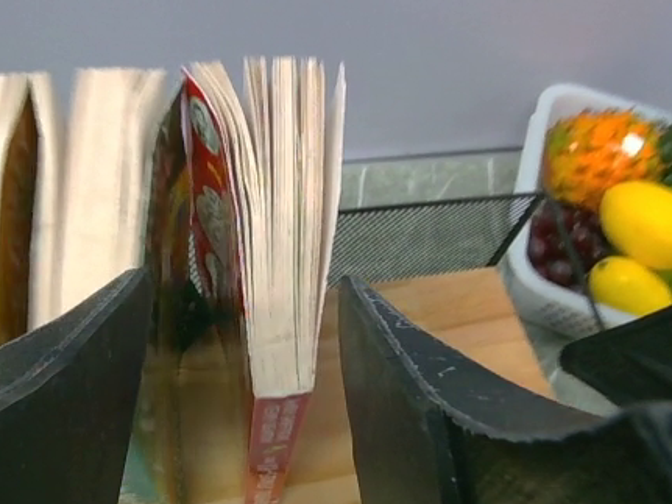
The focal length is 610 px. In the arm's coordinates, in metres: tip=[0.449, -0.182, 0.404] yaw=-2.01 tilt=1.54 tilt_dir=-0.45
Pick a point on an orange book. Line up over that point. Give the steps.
Orange book: at (264, 153)
Going straight down, the gripper lands at: (237, 331)
Gap right in the image ≈ 0.006 m
Gap up in the image ≈ 0.056 m
Image right, in the arm's axes = (cos(yaw), sin(yaw)) = (cos(-2.01), sin(-2.01)) = (-0.425, -0.905)
Image up, in the arm's axes = (-sin(yaw), cos(yaw)) = (0.905, -0.425)
Move = gap right · image right + gap up · image up = 0.006 · (-0.425, -0.905) + 0.056 · (0.905, -0.425) = (0.048, -0.029) m
Goal = tip + move = (0.449, -0.182) + (0.048, -0.029) = (0.497, -0.211) m
Length of the move = √(0.048² + (-0.029)²) = 0.056 m
Lined up to begin with (within 0.02 m)? 0.056 ≥ 0.02, so no
